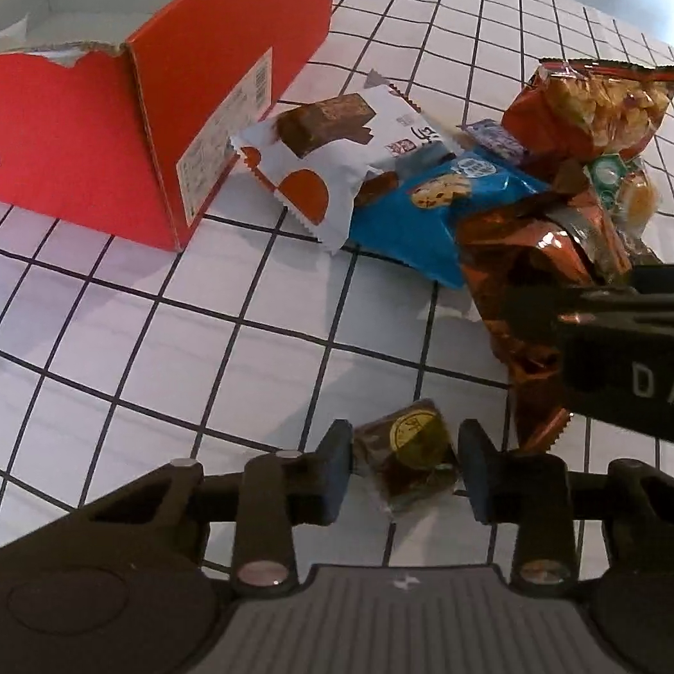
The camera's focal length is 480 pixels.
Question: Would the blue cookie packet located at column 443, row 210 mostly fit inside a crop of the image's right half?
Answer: yes

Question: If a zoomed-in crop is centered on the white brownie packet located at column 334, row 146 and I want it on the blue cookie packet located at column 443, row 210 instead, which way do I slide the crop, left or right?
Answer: right

